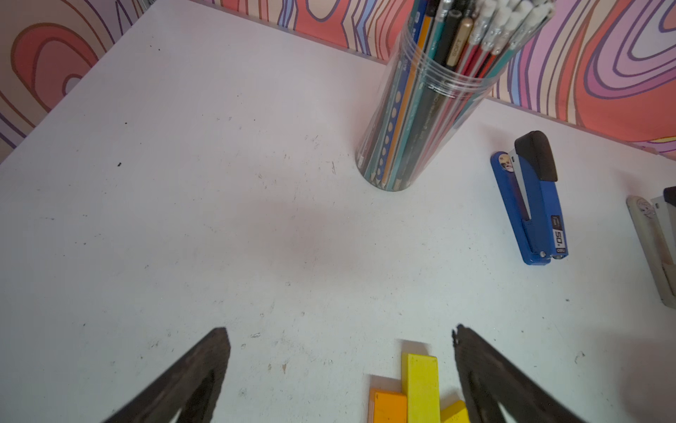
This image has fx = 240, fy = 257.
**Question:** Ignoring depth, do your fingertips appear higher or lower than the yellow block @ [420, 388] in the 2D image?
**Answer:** higher

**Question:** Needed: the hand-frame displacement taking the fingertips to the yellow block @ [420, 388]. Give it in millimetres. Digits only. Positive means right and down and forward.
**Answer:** (+69, +131, +52)

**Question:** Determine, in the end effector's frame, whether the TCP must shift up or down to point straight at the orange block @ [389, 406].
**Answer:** down

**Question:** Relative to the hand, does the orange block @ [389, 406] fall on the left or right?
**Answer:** right

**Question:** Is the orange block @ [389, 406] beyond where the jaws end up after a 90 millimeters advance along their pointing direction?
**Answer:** no

